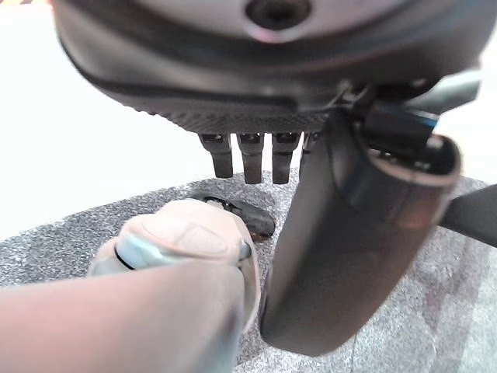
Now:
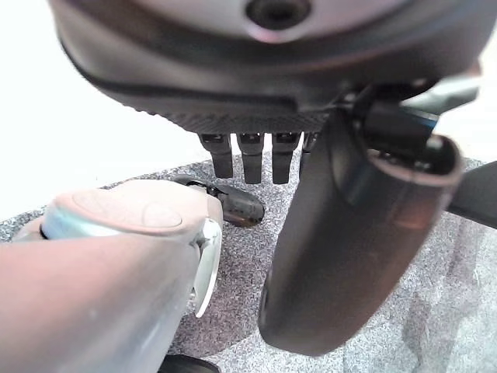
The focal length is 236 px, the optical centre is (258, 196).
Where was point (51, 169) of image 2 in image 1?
[74, 183]
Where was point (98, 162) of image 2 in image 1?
[118, 176]
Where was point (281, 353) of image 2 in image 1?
[289, 369]
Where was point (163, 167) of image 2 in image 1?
[179, 182]
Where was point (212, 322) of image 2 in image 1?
hidden
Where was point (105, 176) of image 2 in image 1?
[124, 189]
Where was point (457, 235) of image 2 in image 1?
[462, 253]
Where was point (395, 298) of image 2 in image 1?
[402, 315]
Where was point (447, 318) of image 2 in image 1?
[454, 336]
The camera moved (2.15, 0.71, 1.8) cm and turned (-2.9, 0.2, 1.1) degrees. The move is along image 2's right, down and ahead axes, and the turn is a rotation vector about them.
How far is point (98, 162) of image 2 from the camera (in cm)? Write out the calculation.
Same point in image 1: (118, 176)
Lens distortion: small
Corrected for the turn = (118, 176) rotated by (2.9, -0.2, -1.1) degrees = (116, 167)
Shift in x = 116 - 98 = 18 px
Pixels from centre = 116 - 258 = -142 px
Depth = (focal length * move right - pixels from centre * move ahead) / shift = (236 * 2.15 - (-142) * 1.8) / 18 = (507.4 - (-255.6)) / 18 = 763 / 18 = 42.4 cm
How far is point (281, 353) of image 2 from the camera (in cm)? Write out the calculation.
Same point in image 1: (289, 369)
Lens distortion: small
Corrected for the turn = (289, 369) rotated by (2.9, -0.2, -1.1) degrees = (290, 351)
Shift in x = 290 - 281 = 9 px, too small to triangulate
Depth by eye ~ 48.5 cm
